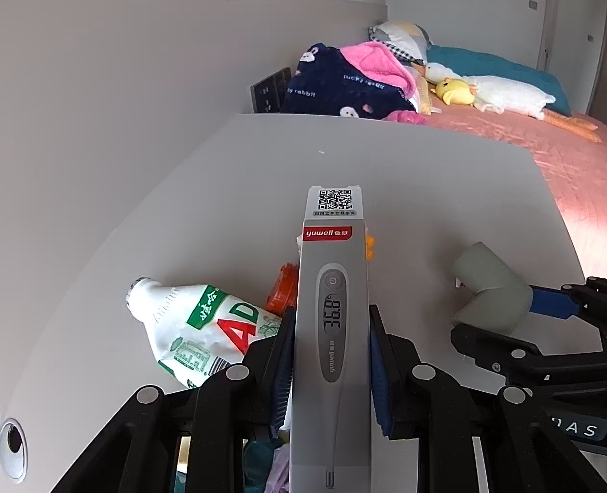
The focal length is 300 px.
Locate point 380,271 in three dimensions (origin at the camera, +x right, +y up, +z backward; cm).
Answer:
(5.9, -1.9, -22.2)

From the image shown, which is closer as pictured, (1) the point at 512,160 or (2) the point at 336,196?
(2) the point at 336,196

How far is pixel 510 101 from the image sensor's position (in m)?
1.131

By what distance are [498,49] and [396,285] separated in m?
3.028

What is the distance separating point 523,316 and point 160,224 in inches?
12.96

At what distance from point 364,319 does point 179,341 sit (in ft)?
0.393

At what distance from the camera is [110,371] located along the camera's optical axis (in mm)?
178

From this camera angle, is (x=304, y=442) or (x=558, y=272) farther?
(x=558, y=272)

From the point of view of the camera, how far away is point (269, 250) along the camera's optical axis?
250 millimetres

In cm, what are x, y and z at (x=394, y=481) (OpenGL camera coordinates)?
(4.6, -12.9, -11.9)

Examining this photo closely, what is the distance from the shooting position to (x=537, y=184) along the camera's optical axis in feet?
0.946

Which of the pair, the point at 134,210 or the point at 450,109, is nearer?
the point at 134,210

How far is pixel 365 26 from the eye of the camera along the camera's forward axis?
1.284 metres

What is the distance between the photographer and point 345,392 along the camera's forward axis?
0.088 meters

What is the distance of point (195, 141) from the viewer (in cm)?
40.0

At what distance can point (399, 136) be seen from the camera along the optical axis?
0.378m

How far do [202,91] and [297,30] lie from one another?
1.316 ft
